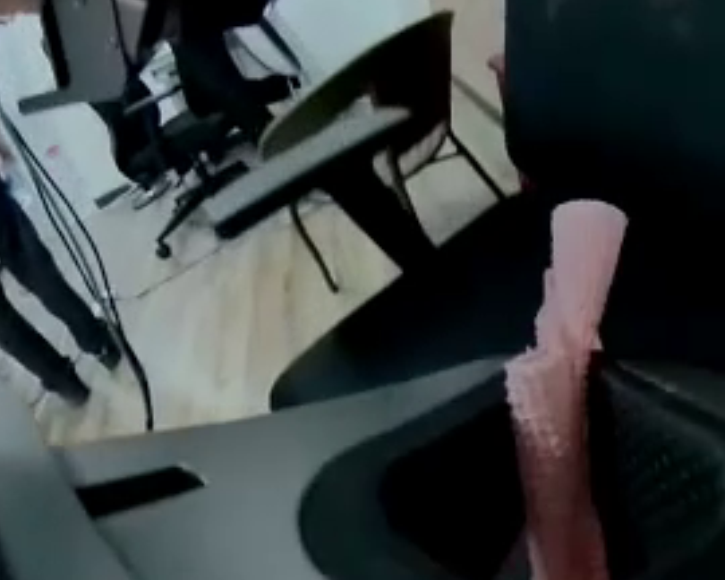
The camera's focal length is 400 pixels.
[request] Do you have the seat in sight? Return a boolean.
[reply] true
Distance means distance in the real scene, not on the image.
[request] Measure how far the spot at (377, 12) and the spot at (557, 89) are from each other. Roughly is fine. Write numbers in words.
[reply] two hundred twenty-five centimetres
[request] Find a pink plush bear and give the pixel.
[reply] not visible
